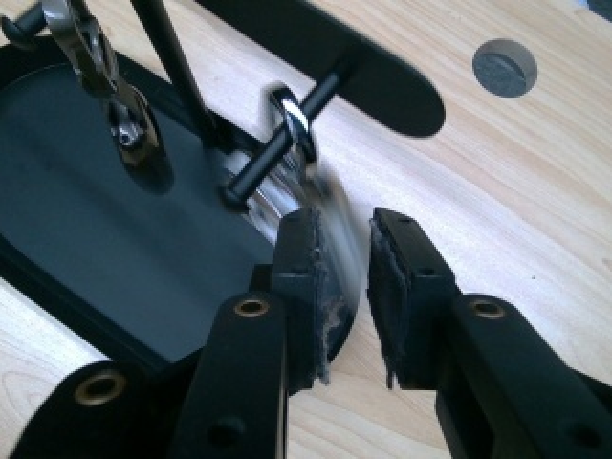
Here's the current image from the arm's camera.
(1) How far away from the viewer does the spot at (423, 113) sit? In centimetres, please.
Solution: Roughly 9.0 cm.
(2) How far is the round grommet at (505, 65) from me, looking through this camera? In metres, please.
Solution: That's 0.309 m.
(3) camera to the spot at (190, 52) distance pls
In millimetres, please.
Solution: About 307 mm.
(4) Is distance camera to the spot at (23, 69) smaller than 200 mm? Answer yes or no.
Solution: no
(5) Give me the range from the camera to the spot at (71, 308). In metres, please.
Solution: 0.267 m, roughly.
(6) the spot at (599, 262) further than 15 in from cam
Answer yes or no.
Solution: no
